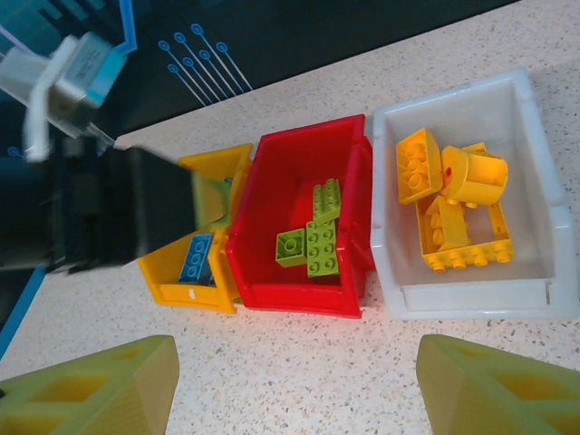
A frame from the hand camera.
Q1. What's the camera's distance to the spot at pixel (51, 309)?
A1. 578mm.

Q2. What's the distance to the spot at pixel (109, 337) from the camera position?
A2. 472mm.

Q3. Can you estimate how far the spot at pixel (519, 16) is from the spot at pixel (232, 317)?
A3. 469mm.

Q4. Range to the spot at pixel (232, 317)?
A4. 389mm.

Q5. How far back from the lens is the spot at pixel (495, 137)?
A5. 320mm.

